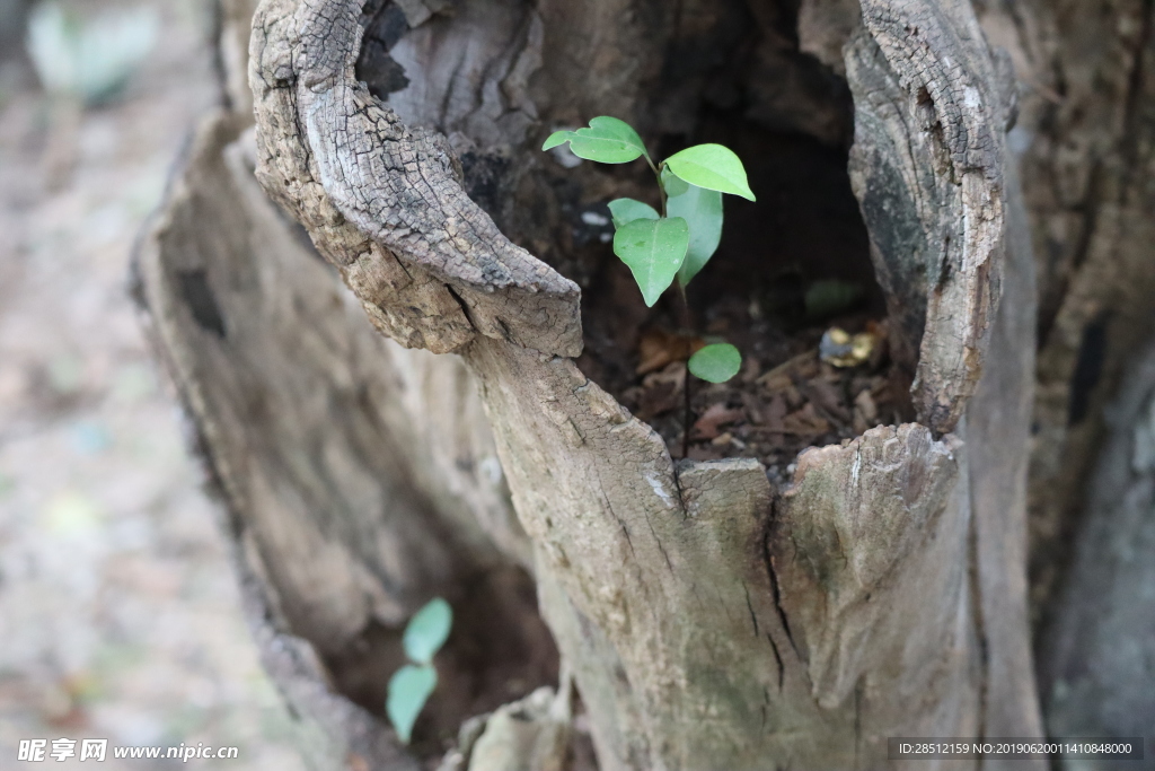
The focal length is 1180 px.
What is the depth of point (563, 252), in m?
0.47
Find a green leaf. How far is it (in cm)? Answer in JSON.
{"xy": [698, 222], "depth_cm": 41.3}
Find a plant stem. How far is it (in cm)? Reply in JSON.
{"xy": [686, 418], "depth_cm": 43.4}
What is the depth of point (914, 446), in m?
0.38
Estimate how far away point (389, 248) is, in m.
0.36
